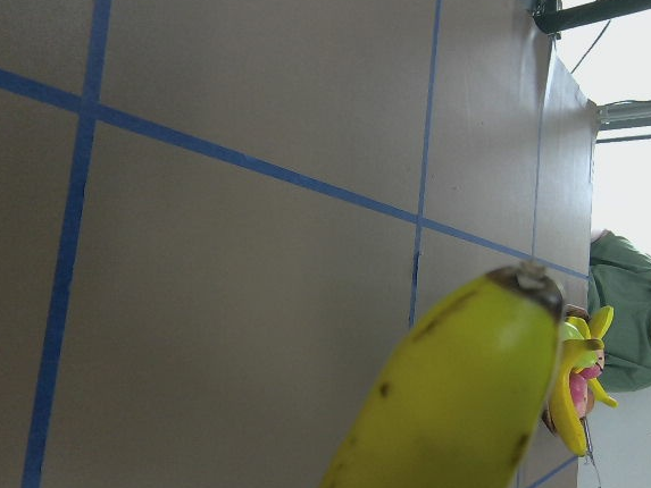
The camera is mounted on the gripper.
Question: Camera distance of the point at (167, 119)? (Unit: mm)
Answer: About 341 mm.

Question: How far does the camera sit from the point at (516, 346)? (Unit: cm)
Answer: About 14.7 cm.

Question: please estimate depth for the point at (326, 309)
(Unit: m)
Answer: About 0.474 m.

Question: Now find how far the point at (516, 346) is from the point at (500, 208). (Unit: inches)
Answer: About 26.8 in.

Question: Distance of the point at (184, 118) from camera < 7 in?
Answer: Nope.

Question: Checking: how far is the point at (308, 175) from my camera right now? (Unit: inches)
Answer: About 17.7 in.

